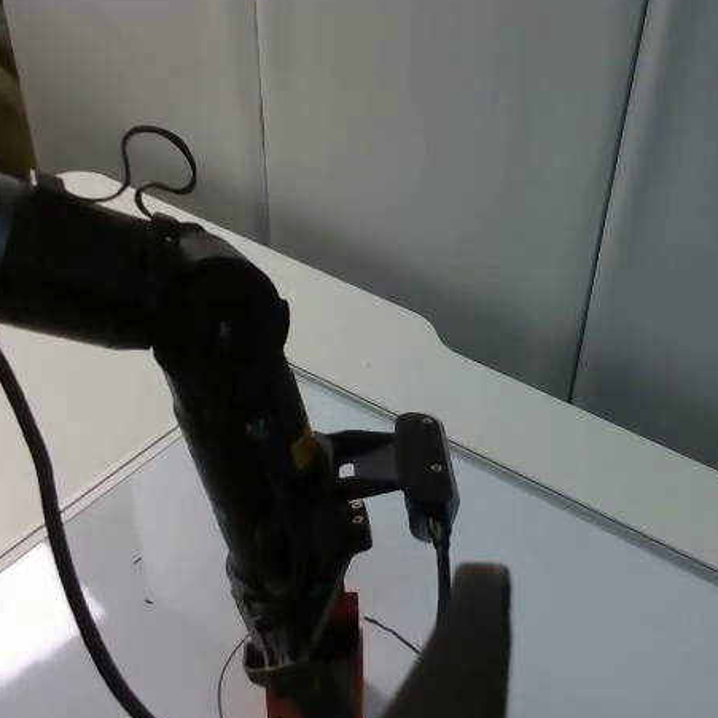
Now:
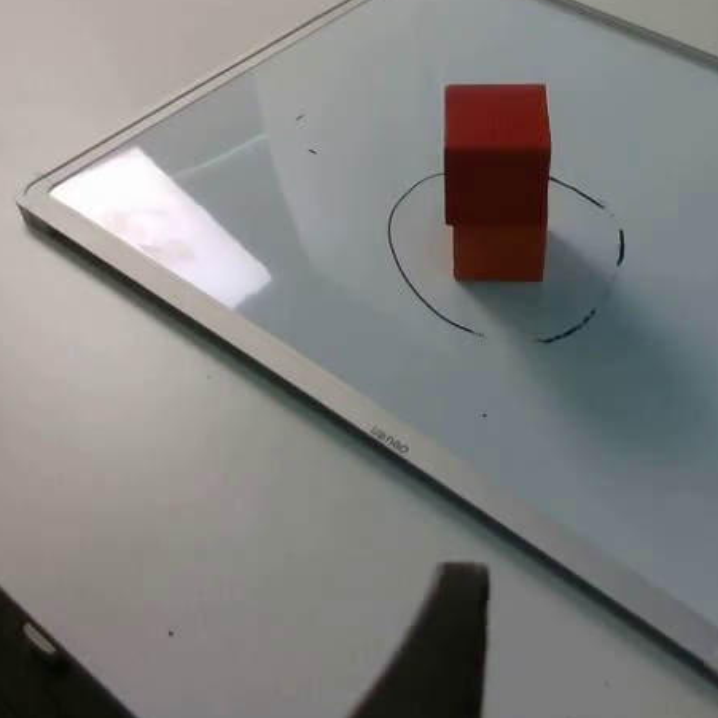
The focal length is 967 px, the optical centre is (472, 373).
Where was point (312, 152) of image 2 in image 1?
[149, 602]
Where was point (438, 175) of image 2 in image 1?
hidden
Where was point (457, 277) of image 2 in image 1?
out of view
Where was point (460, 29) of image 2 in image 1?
hidden
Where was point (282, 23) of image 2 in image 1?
[126, 440]
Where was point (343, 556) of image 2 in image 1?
out of view
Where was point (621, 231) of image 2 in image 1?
hidden
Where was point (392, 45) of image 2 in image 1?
hidden
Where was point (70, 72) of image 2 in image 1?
out of view
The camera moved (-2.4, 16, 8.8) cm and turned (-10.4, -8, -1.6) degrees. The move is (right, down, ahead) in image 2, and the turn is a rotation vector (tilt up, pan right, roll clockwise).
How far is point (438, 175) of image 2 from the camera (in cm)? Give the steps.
Same point in image 1: hidden, so can't triangulate
Estimated depth ~ 58.8 cm
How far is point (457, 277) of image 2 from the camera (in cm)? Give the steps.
Same point in image 1: out of view, so can't triangulate
Estimated depth ~ 52.6 cm
